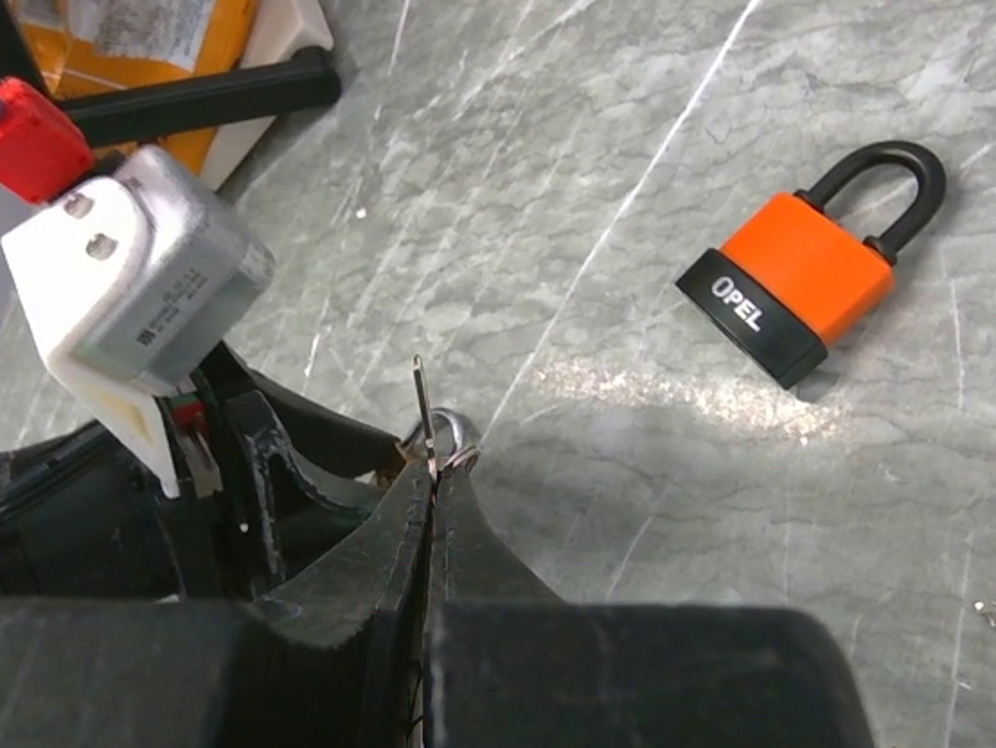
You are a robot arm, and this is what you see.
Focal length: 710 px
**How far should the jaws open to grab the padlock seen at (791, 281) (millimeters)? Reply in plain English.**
Width-wise, the padlock seen at (791, 281) comes in at 41 millimeters.

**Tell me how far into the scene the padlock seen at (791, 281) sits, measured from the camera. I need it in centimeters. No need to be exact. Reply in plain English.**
The camera is separated from the padlock seen at (791, 281) by 20 centimeters.

